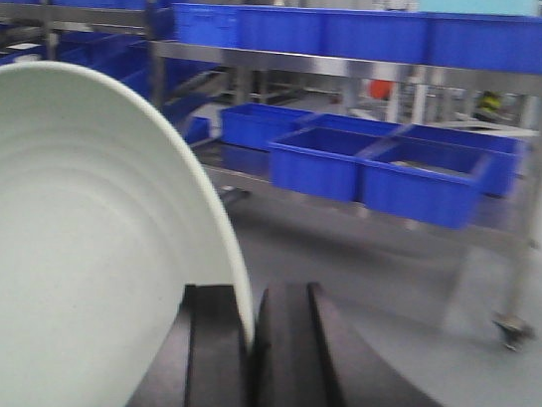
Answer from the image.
The distance of the surface at 124,128 from the surface at 334,192 is about 1.64 m.
From where the picture was taken, the surface at 510,382 is about 1.59 m away.
The estimated depth of the surface at 154,201 from the camera is 0.16 m.
